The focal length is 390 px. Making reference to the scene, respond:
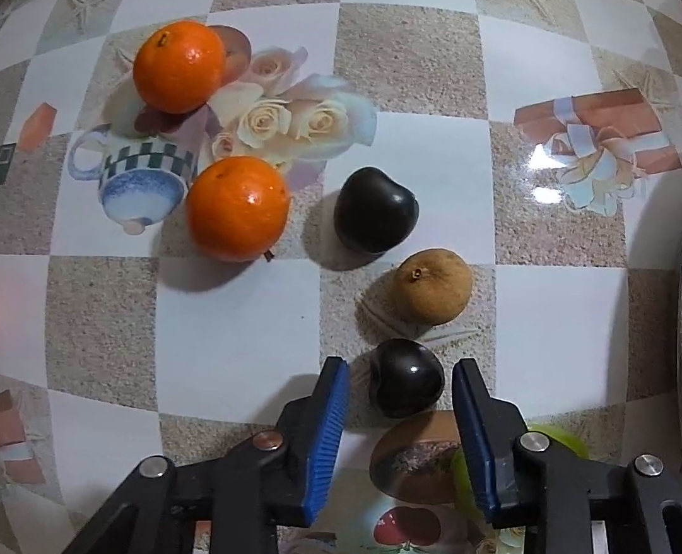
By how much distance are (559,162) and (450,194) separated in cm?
5.4

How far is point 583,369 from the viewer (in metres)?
0.134

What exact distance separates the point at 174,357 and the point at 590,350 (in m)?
0.168

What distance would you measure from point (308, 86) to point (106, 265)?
0.374 ft

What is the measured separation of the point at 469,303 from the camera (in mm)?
139

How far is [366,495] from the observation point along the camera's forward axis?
0.431 feet

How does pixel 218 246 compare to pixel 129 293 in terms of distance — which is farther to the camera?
pixel 129 293

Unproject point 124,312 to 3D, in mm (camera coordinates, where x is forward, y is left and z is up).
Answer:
(141, 90, -15)

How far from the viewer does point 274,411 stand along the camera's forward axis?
13.6cm

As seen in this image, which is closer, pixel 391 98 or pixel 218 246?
pixel 218 246

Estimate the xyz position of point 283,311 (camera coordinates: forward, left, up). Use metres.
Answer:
(0.140, 0.021, -0.013)

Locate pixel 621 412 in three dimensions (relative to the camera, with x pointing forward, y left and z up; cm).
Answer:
(13.1, -12.1, -6.3)

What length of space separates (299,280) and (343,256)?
18mm

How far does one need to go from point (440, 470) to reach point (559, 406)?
0.055m

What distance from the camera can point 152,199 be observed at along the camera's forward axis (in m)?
0.146

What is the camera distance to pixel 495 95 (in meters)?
0.144

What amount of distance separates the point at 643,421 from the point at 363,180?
0.164 m

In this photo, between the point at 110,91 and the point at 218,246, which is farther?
the point at 110,91

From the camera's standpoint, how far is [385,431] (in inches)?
5.28

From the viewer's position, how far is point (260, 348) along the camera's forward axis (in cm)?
13.9

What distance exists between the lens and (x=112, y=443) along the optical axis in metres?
0.135
